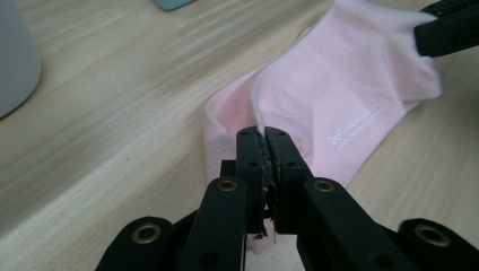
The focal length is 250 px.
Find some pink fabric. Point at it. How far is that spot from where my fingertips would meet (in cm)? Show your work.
Where the fingertips would meet: at (260, 151), depth ≈ 11.4 cm
Pink fabric: at (337, 90), depth ≈ 15.7 cm
Ahead = object depth - fingertip depth = 15.7 - 11.4 = 4.3 cm
Right of the fingertips ≈ 5.3 cm
Down from the fingertips ≈ -3.6 cm
Straight-line distance = √(ahead² + right² + down²) = √(4.3² + 5.3² + (-3.6)²) = 7.7 cm
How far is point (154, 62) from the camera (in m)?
0.137
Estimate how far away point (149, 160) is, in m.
0.118
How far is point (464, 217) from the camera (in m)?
0.162
